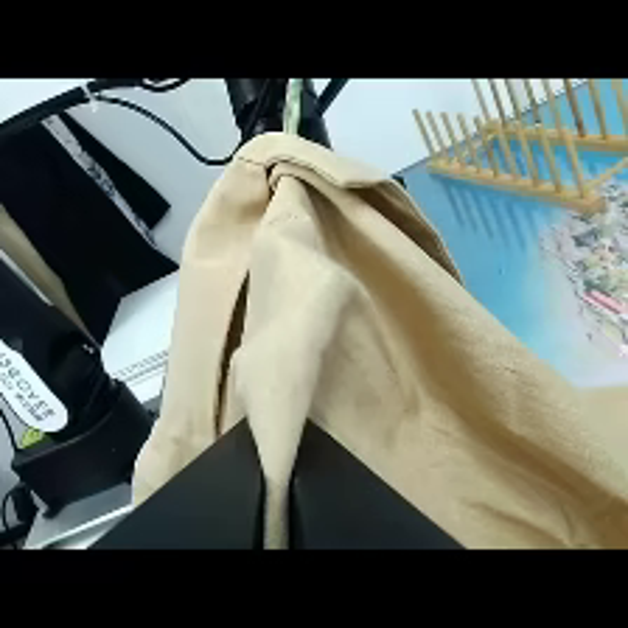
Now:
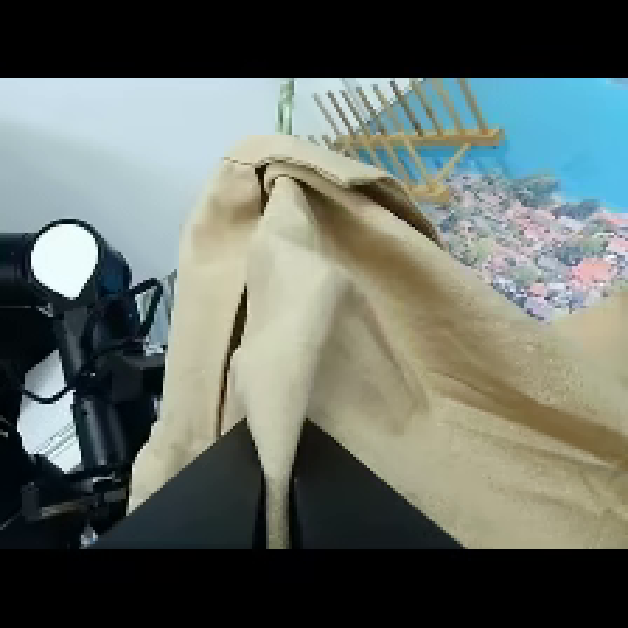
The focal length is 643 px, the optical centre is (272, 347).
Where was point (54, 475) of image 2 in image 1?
[129, 404]
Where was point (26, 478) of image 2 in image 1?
[102, 401]
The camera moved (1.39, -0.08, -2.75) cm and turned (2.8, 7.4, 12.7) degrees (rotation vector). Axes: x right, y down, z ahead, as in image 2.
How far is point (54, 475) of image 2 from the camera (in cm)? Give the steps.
Same point in image 1: (129, 404)
Lens distortion: small
Without the rotation = (129, 404) rotated by (-2.8, -7.4, -12.7) degrees = (59, 479)
Shift in x = 59 - 54 = 5 px, too small to triangulate
Depth by eye ~ 72.3 cm
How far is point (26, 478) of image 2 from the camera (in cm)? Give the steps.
Same point in image 1: (102, 401)
Lens distortion: small
Without the rotation = (102, 401) rotated by (-2.8, -7.4, -12.7) degrees = (29, 483)
Shift in y = 483 - 478 = 5 px, too small to triangulate
Depth by eye ~ 70.2 cm
